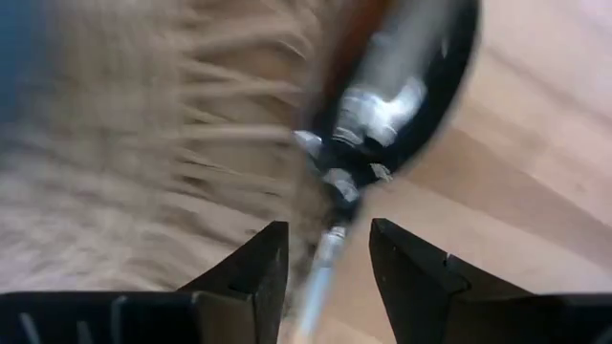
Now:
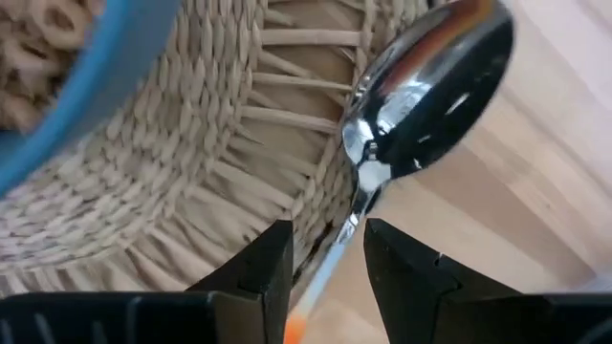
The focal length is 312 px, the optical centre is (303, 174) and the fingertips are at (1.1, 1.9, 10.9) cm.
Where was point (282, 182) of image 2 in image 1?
[248, 205]
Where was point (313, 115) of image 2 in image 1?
[264, 122]
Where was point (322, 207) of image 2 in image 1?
[300, 226]
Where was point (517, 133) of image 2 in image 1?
[523, 104]
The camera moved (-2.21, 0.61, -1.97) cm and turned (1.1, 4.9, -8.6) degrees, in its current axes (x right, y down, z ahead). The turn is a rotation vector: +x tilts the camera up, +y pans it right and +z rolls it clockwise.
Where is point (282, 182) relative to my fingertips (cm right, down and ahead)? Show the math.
Match in image 1: (248, 205)
Lens distortion: small
Corrected for the turn = (248, 205) rotated by (-1.1, -4.9, 8.6) degrees = (215, 201)
Parallax in x = 215 - 282 = -67 px
Pixels from centre = 215 - 303 = -88 px
Depth = (focal length · move right - pixels from centre · move ahead) / parallax = (312 · (-2.21) - (-88) · (-1.97)) / (-67) = (-689.52 - 173.36) / (-67) = -862.88 / (-67) = 12.9 cm
Right of the camera = (x - centre x) · depth / focal length = (282 - 303) · 12.9 / 312 = -0.9 cm
Down from the camera = (y - centre y) · depth / focal length = (182 - 174) · 12.9 / 312 = 0.3 cm
Offset = (right, down, depth) - fingertips = (-0.9, 0.3, 12.9) - (1.1, 1.9, 10.9) = (-2.0, -1.6, 2.0) cm
Is that point where the fingertips would close? no
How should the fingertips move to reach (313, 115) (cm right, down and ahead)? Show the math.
Match in image 1: (264, 122)
Lens distortion: small
Corrected for the turn = (264, 122) rotated by (-1.1, -4.9, 8.6) degrees = (245, 120)
Parallax in x = 245 - 313 = -68 px
Pixels from centre = 245 - 303 = -58 px
Depth = (focal length · move right - pixels from centre · move ahead) / parallax = (312 · (-2.21) - (-58) · (-1.97)) / (-68) = (-689.52 - 114.26) / (-68) = -803.78 / (-68) = 11.8 cm
Right of the camera = (x - centre x) · depth / focal length = (313 - 303) · 11.8 / 312 = 0.4 cm
Down from the camera = (y - centre y) · depth / focal length = (115 - 174) · 11.8 / 312 = -2.2 cm
Offset = (right, down, depth) - fingertips = (0.4, -2.2, 11.8) - (1.1, 1.9, 10.9) = (-0.7, -4.1, 0.9) cm
Is that point where the fingertips would close? no
